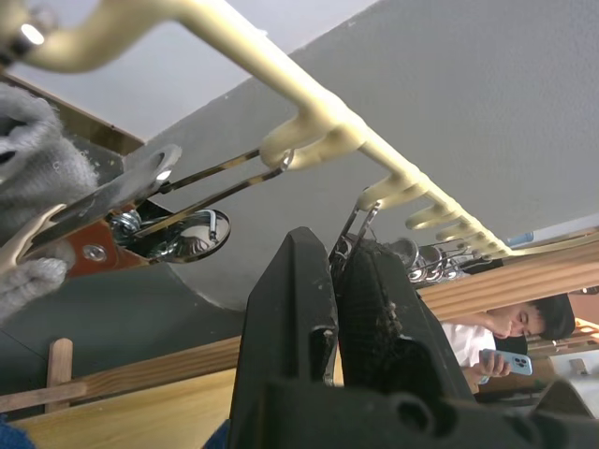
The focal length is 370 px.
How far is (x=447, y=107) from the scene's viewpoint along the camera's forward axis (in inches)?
24.60

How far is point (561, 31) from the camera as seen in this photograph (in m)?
0.508

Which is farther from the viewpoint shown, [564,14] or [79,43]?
[564,14]

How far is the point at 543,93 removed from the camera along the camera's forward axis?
542 millimetres

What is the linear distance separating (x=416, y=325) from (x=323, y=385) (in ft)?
0.076

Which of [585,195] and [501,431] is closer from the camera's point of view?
[501,431]

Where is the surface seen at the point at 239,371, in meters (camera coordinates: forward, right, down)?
(0.063, -0.010, 0.025)

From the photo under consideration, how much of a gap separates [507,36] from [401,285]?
64.0 cm

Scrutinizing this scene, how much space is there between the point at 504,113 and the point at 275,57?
61.9 centimetres

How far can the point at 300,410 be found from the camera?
47mm

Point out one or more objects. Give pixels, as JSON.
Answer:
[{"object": "metal clip", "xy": [351, 244]}, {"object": "phone", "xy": [518, 364]}]

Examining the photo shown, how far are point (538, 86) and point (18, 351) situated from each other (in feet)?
3.586

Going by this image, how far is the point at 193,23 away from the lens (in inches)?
2.79

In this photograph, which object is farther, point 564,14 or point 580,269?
point 564,14

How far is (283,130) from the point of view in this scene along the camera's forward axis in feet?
0.334

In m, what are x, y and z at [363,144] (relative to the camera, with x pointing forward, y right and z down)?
(0.108, 0.019, -0.024)

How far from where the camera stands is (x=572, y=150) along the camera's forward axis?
1.788 ft

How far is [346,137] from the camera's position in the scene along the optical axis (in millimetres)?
102
